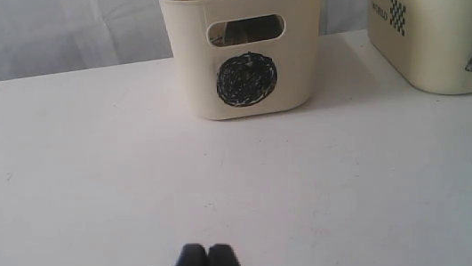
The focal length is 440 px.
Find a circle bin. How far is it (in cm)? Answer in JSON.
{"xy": [244, 49], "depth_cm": 45.0}
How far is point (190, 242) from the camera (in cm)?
35.9
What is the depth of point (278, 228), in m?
0.357
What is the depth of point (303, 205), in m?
0.376
